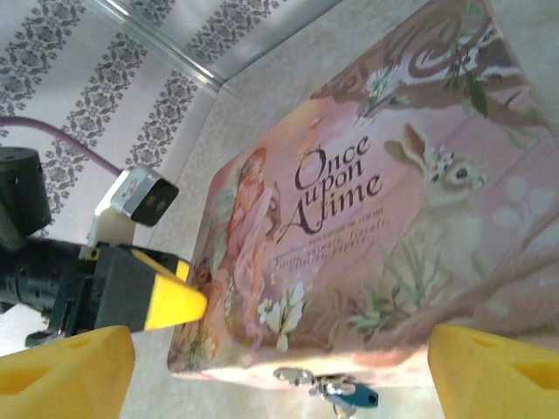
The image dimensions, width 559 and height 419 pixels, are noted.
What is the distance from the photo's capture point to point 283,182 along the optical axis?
0.22 meters

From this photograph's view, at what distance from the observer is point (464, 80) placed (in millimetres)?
141

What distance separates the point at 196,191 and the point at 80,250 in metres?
0.38

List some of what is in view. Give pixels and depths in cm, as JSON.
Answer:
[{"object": "padlock", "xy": [354, 397], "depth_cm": 19.1}]

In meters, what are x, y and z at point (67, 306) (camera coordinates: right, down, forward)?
(-0.139, 0.062, 0.224)

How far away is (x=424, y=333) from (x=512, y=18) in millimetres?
253

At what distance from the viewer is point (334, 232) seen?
165 mm

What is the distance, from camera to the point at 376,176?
159mm

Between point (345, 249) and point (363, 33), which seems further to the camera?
point (363, 33)

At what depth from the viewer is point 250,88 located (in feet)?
2.09

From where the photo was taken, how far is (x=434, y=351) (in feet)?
0.30

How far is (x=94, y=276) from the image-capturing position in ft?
0.73

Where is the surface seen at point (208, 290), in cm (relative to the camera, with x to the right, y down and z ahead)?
(-4.9, 5.4, 23.8)

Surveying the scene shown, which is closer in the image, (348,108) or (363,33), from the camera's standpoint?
(348,108)

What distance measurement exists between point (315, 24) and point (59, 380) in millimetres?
571

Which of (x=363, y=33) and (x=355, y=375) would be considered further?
(x=363, y=33)

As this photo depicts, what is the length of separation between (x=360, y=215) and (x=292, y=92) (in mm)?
367

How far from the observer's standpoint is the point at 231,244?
24.3 centimetres
